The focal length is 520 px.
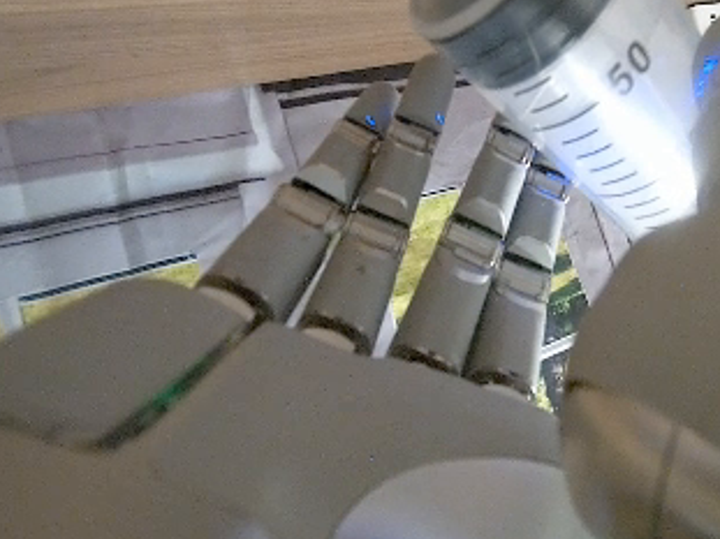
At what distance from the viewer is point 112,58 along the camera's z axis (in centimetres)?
40.2

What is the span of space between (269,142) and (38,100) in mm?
165

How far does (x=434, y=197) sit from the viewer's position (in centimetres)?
55.3

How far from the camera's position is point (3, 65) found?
38.1cm

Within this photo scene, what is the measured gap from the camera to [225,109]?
0.52 metres

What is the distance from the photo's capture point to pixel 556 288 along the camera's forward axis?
0.57m

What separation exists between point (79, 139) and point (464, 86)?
0.37 m

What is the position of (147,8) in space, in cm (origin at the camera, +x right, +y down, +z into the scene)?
(-12.1, -14.6, 34.5)

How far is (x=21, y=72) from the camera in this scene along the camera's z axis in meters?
0.40

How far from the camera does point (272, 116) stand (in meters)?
0.53

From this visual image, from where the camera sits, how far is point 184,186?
500 mm

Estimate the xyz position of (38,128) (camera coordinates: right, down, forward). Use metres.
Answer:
(-0.240, -0.105, 0.481)

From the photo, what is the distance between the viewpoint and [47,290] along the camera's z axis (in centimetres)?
47.1

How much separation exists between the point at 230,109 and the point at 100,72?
0.12 metres

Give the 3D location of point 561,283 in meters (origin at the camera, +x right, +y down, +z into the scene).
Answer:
(0.235, 0.016, 0.570)

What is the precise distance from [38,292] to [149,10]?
22.8 centimetres
